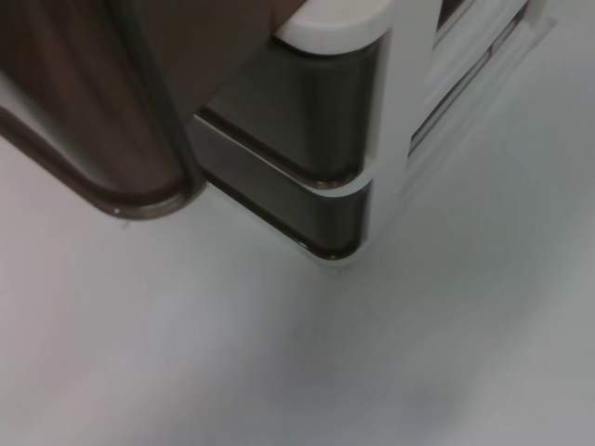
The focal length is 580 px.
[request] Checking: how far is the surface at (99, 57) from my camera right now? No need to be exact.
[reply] 11 cm
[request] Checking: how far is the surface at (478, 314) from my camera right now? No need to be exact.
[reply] 32 cm
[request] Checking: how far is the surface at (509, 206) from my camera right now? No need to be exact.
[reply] 34 cm
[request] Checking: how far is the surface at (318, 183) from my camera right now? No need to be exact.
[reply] 24 cm
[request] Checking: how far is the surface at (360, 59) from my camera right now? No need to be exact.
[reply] 16 cm
